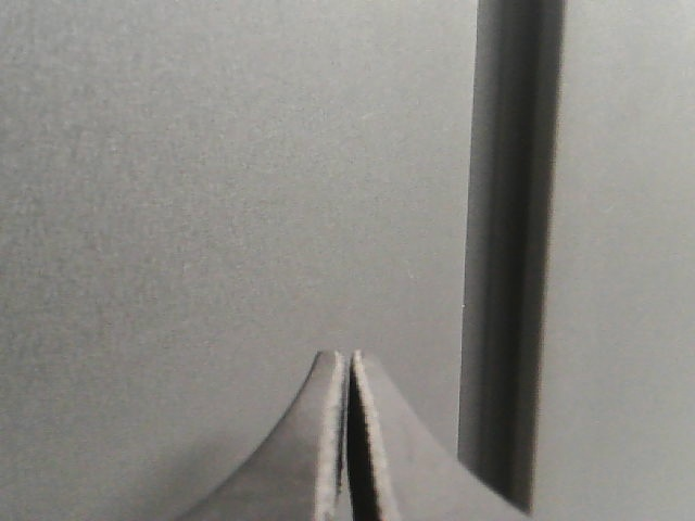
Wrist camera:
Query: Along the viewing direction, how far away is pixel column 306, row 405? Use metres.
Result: approx. 0.088 metres
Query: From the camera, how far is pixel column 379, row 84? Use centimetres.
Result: approx. 22.4 centimetres
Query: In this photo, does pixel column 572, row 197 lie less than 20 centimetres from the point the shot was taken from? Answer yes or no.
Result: no
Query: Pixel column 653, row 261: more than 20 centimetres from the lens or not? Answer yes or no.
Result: yes
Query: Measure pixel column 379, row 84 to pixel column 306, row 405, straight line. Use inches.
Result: approx. 6.5 inches
